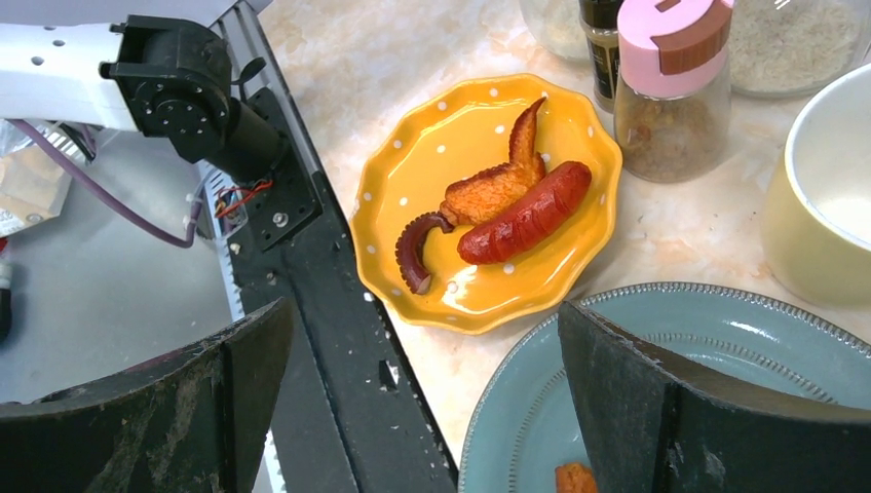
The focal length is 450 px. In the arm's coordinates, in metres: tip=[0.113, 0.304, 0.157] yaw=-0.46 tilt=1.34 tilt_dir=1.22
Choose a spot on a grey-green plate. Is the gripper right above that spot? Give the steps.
Grey-green plate: at (751, 336)
Where the gripper would land: (519, 373)
Gap right in the picture ≈ 0.117 m
Gap up in the picture ≈ 0.009 m
Picture right, in the arm's axes = (cos(yaw), sin(yaw)) = (cos(-0.46), sin(-0.46)) = (0.896, -0.444)
Picture up, in the arm's axes = (-sin(yaw), cos(yaw)) = (0.444, 0.896)
Move = gap right × picture right + gap up × picture up = 0.117 × (0.896, -0.444) + 0.009 × (0.444, 0.896) = (0.109, -0.044) m
New position = tip + move = (0.113, 0.304) + (0.109, -0.044) = (0.222, 0.260) m
Length of the move = √(0.109² + (-0.044)²) = 0.118 m
Lined up (within 0.02 m)? 0.118 ≥ 0.02, so no
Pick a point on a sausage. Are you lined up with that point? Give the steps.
Sausage: at (509, 235)
Where the gripper would land: (519, 373)
Gap right in the picture ≈ 0.005 m (measured parallel to the ground, though from here the point appears left of the landing spot)
Gap up in the picture ≈ 0.080 m
Picture right, in the arm's axes = (cos(yaw), sin(yaw)) = (cos(-0.46), sin(-0.46)) = (0.896, -0.444)
Picture up, in the arm's axes = (-sin(yaw), cos(yaw)) = (0.444, 0.896)
Move = gap right × picture right + gap up × picture up = 0.005 × (0.896, -0.444) + 0.080 × (0.444, 0.896) = (0.040, 0.069) m
New position = tip + move = (0.113, 0.304) + (0.040, 0.069) = (0.153, 0.373) m
Length of the move = √(0.040² + 0.069²) = 0.080 m
Lined up (within 0.02 m)? 0.080 ≥ 0.02, so no
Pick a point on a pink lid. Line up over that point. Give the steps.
Pink lid: at (673, 31)
Where the gripper would land: (519, 373)
Gap right in the picture ≈ 0.103 m
Gap up in the picture ≈ 0.123 m
Picture right, in the arm's axes = (cos(yaw), sin(yaw)) = (cos(-0.46), sin(-0.46)) = (0.896, -0.444)
Picture up, in the arm's axes = (-sin(yaw), cos(yaw)) = (0.444, 0.896)
Move = gap right × picture right + gap up × picture up = 0.103 × (0.896, -0.444) + 0.123 × (0.444, 0.896) = (0.147, 0.064) m
New position = tip + move = (0.113, 0.304) + (0.147, 0.064) = (0.260, 0.368) m
Length of the move = √(0.147² + 0.064²) = 0.160 m
Lined up before moving (within 0.02 m)? 0.160 ≥ 0.02, so no
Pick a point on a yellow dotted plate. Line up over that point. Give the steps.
Yellow dotted plate: at (446, 143)
Where the gripper would land: (519, 373)
Gap right in the picture ≈ -0.044 m
Gap up in the picture ≈ 0.181 m
Picture right, in the arm's axes = (cos(yaw), sin(yaw)) = (cos(-0.46), sin(-0.46)) = (0.896, -0.444)
Picture up, in the arm's axes = (-sin(yaw), cos(yaw)) = (0.444, 0.896)
Move = gap right × picture right + gap up × picture up = -0.044 × (0.896, -0.444) + 0.181 × (0.444, 0.896) = (0.041, 0.182) m
New position = tip + move = (0.113, 0.304) + (0.041, 0.182) = (0.154, 0.486) m
Length of the move = √(0.041² + 0.182²) = 0.187 m
Lined up before moving (within 0.02 m)? 0.187 ≥ 0.02, so no
